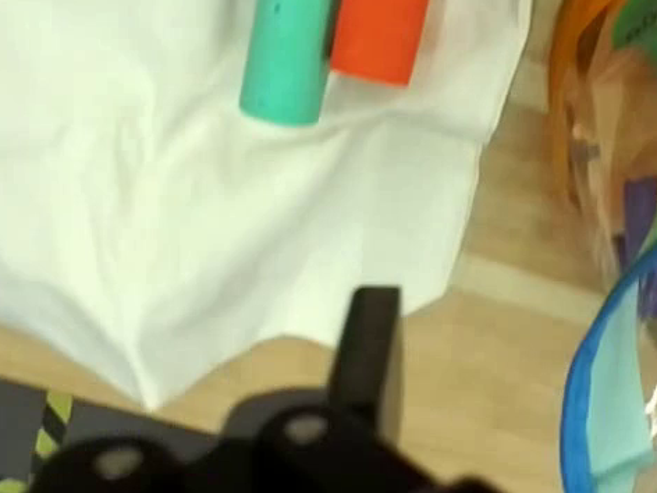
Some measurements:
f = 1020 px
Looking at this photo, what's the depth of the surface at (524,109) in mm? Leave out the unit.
558
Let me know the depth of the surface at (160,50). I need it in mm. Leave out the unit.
544
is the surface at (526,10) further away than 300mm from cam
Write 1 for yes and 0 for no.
1
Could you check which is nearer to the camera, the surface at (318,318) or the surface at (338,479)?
surface at (338,479)
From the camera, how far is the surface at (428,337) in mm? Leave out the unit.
655
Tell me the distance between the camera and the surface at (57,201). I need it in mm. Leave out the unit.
575
